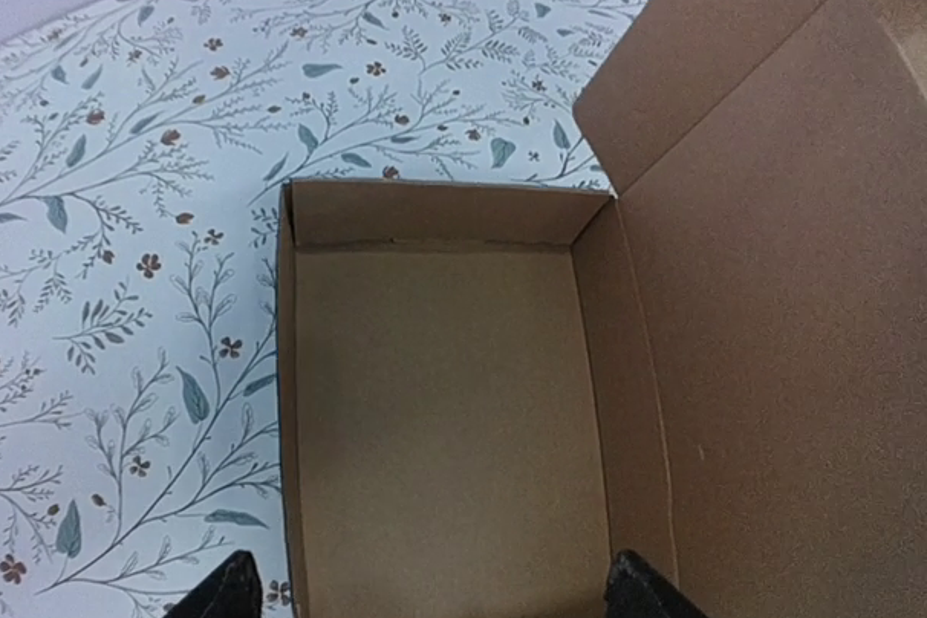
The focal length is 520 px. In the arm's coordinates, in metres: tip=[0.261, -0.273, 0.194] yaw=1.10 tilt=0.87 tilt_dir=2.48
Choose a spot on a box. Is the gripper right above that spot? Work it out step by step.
Box: pixel (537, 383)
Spot straight below the gripper: (361, 550)
Offset right in the image: about 0.101 m
Offset up in the image: about 0.096 m
Image right, in the arm's axes = (cos(yaw), sin(yaw)) = (cos(1.10), sin(1.10)) = (0.454, 0.891)
Image up, in the arm's axes = (-sin(yaw), cos(yaw)) = (-0.891, 0.454)
Move = offset right * image right + offset up * image up = 0.101 * (0.454, 0.891) + 0.096 * (-0.891, 0.454) = (-0.040, 0.134) m
Goal = tip + move = (0.261, -0.273) + (-0.040, 0.134) = (0.221, -0.139) m
Length of the move = sqrt((-0.040)^2 + 0.134^2) = 0.140 m
Lined up (within 0.02 m)? 0.140 >= 0.02, so no
